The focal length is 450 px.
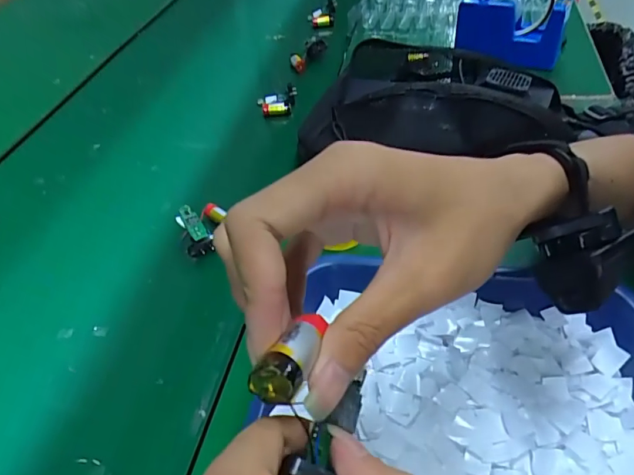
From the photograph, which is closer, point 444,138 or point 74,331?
point 74,331

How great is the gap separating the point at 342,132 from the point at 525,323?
25.8 cm

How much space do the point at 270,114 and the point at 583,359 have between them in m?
0.45

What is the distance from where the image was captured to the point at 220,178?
23.05 inches

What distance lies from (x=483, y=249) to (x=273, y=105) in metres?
0.47

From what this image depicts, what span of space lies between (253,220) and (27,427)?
1.008 feet

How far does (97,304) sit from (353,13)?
565mm

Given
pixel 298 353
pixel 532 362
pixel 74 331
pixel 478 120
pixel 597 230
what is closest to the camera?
pixel 298 353

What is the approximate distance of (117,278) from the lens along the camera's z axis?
430 mm

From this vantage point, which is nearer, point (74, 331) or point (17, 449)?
point (17, 449)

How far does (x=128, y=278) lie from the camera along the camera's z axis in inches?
16.73

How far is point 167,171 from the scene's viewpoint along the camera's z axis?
1.786 ft

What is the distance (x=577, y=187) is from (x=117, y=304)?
0.37 meters

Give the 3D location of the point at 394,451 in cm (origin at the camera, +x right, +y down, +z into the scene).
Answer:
(4.5, 12.6, 25.9)

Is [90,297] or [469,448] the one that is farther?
[90,297]

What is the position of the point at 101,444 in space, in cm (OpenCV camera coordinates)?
(-15.5, 14.9, 31.8)

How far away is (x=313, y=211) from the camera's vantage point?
0.15 meters

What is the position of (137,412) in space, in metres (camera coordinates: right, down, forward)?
(-0.133, 0.130, 0.330)

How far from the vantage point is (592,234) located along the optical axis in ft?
0.70

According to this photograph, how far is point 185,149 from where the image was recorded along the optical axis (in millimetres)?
564

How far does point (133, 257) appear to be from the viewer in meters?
0.44

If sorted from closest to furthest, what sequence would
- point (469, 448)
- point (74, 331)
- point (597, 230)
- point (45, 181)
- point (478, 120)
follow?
point (597, 230)
point (469, 448)
point (74, 331)
point (478, 120)
point (45, 181)

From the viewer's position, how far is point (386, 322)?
0.505ft
